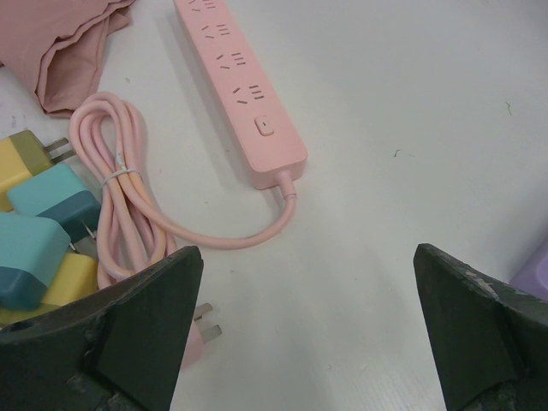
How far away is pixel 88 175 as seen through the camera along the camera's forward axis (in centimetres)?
28.8

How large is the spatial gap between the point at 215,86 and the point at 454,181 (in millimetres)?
208

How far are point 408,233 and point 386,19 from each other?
0.265m

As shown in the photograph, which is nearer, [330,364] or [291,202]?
[330,364]

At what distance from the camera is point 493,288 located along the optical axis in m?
0.091

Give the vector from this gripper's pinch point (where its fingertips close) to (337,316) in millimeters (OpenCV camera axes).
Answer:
(28, 53, 88)

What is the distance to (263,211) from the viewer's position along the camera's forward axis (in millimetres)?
275

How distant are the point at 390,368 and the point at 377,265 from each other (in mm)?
67

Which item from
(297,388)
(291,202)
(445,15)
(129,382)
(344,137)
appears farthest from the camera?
(445,15)

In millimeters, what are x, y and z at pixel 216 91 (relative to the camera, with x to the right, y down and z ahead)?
(-45, -90, 299)

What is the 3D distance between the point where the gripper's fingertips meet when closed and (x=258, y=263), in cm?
11.1

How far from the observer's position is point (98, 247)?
230 mm

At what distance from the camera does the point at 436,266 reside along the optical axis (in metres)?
0.119

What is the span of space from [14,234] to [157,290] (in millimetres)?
141

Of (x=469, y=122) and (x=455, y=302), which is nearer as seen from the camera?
(x=455, y=302)

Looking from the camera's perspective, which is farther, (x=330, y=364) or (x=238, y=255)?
(x=238, y=255)

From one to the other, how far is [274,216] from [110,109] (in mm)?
148

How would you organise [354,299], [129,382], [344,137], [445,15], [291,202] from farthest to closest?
[445,15]
[344,137]
[291,202]
[354,299]
[129,382]

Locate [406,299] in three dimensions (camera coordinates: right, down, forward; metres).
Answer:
(0.090, 0.064, 0.242)

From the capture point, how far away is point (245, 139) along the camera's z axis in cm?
27.3

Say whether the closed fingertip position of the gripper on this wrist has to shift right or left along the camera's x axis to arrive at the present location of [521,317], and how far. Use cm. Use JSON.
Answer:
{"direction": "right", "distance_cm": 3.8}

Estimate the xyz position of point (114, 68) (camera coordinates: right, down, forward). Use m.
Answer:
(-0.142, -0.123, 0.348)

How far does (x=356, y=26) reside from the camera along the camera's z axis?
1.280 ft

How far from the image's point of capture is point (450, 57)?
36.9 centimetres

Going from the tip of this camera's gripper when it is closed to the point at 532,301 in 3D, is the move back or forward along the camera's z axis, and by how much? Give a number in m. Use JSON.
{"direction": "back", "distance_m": 0.066}

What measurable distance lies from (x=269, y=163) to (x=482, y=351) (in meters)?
0.197
